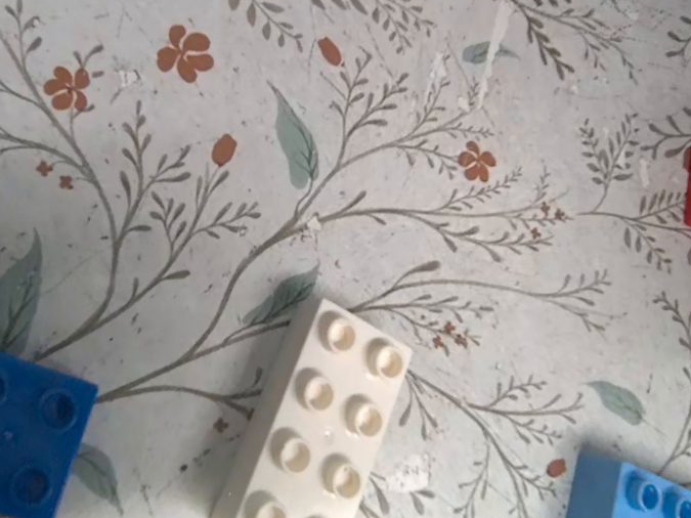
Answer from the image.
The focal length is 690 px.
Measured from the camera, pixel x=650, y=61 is 0.29 m away.
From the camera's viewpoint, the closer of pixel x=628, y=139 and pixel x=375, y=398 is pixel x=375, y=398.
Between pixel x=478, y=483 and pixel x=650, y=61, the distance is 0.17 m.
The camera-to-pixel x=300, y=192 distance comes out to 0.21 m.
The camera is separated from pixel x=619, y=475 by 0.23 m.
